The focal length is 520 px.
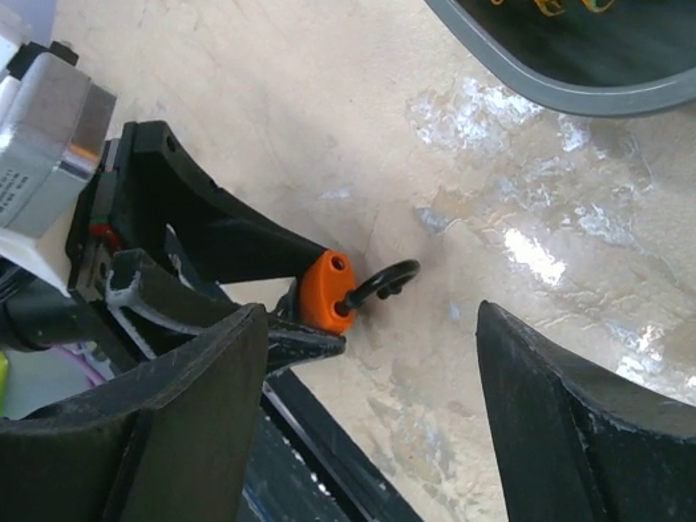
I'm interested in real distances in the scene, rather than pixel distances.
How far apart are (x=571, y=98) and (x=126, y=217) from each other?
16.6cm

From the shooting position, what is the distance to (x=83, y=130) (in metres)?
0.153

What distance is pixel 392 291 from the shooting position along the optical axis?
0.811 ft

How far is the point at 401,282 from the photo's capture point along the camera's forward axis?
24.4 cm

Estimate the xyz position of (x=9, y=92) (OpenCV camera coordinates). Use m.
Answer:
(-0.096, -0.048, 0.151)

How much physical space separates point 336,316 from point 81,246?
0.372ft

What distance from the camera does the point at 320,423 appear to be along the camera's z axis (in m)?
0.331

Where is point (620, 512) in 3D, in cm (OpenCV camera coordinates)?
(3.3, 3.1, 6.2)

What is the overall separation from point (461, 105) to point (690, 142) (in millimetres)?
102

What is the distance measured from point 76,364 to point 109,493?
0.568 meters

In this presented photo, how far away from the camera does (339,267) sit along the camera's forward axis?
27.4 cm

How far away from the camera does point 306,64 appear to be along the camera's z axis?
32.2 centimetres

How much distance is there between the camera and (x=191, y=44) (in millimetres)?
405

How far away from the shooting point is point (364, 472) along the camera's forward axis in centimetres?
30.8

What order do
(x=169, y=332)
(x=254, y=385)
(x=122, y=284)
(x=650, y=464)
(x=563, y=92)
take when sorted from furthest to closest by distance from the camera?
(x=169, y=332) → (x=122, y=284) → (x=563, y=92) → (x=254, y=385) → (x=650, y=464)

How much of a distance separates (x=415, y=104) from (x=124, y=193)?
0.484 feet

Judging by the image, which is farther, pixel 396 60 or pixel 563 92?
pixel 396 60

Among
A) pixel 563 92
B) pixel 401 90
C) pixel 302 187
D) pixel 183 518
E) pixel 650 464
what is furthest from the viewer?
pixel 302 187

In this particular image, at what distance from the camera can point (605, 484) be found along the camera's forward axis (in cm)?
6.5

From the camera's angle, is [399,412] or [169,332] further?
[399,412]

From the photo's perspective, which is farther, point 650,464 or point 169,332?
point 169,332

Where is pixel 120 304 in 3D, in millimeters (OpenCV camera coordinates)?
(-76, 15, 179)
